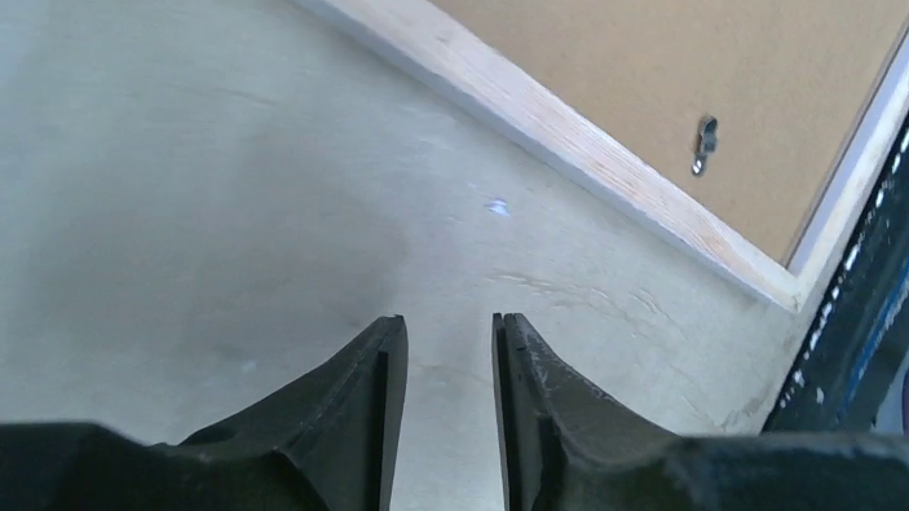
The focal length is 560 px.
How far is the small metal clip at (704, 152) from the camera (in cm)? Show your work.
True span ≈ 2.2 cm
Edges: (701, 174), (711, 117)
Apparent span = √((711 − 701)² + (174 − 117)²) = 58 px
Distance = focal length × true span ÷ apparent span = 560 × 2.2 ÷ 58 = 21.2 cm
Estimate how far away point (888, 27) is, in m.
0.260
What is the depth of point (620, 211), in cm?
21.1
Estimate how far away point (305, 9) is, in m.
0.140
